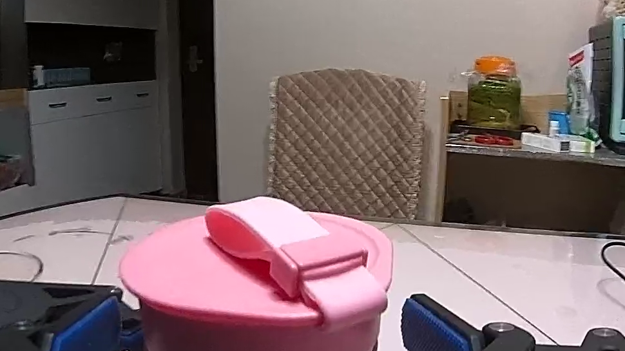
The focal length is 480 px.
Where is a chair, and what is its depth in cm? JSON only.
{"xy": [345, 146], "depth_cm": 129.6}
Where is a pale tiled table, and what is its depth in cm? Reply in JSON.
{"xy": [484, 262], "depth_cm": 49.8}
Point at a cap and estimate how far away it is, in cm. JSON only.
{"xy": [258, 313], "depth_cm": 12.2}
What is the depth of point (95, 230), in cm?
63.3
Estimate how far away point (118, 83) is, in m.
2.90
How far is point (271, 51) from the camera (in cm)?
149.6
